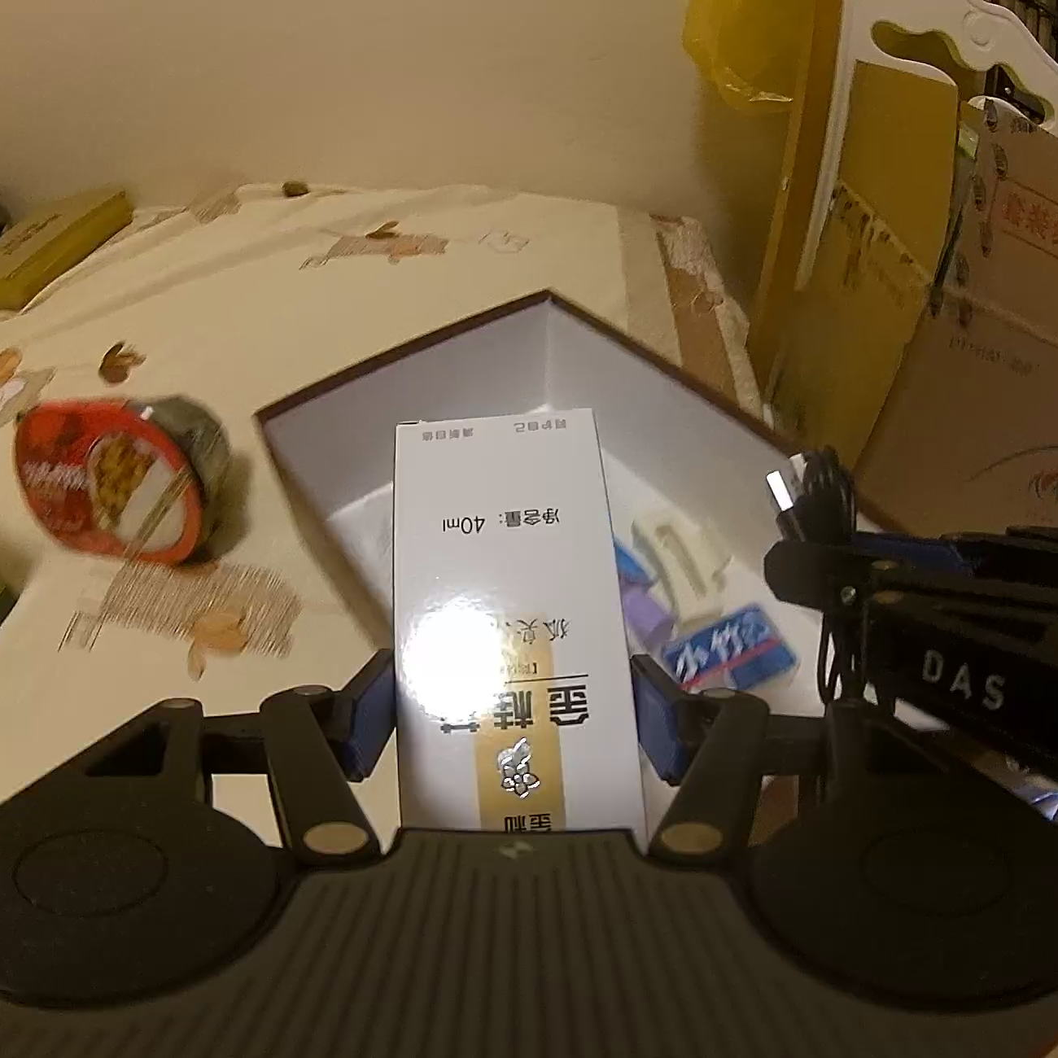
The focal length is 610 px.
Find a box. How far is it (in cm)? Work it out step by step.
Pixel: (517, 729)
Endpoints: (394, 644), (622, 625)
Apparent size = √((622 − 394)² + (644 − 625)²) = 229 px
Physical size ≈ 5.5 cm
Distance = focal length × physical size ÷ apparent size = 610 × 5.5 ÷ 229 = 14.7 cm
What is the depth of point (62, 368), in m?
0.612
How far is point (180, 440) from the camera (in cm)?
36.9
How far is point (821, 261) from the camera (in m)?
0.503
